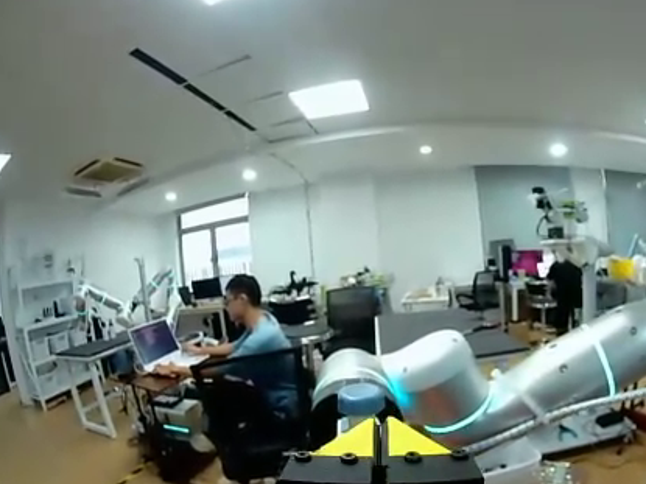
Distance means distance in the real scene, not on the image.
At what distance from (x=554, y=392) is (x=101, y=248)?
5494mm

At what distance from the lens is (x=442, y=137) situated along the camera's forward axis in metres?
3.573

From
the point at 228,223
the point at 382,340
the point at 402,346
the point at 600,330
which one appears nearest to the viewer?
the point at 600,330

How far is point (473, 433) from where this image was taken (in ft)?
1.006

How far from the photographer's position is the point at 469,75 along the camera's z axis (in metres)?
2.280

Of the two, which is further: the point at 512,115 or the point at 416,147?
the point at 416,147

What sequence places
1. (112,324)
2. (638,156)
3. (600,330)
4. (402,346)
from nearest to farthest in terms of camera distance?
1. (600,330)
2. (402,346)
3. (112,324)
4. (638,156)

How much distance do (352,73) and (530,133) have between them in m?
2.295

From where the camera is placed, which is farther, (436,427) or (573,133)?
(573,133)

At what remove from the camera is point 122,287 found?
15.087 ft

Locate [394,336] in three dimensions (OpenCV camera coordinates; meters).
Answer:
(0.401, 0.535, 1.780)

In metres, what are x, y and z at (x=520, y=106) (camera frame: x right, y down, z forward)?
(1.885, -1.468, 2.710)

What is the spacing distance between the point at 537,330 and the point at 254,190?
15.687ft

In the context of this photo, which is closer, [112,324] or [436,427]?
[436,427]

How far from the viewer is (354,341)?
9.085 feet

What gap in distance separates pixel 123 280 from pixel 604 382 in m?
5.701

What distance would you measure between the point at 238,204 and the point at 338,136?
8.751ft

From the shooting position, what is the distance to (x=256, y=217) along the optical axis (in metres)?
5.427

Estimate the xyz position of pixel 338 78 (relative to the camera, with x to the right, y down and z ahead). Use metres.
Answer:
(0.073, -1.307, 2.405)

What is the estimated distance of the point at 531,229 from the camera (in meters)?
4.400

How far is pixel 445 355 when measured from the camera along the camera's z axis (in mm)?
334

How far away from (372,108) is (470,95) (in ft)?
3.054

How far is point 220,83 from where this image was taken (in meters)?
2.233
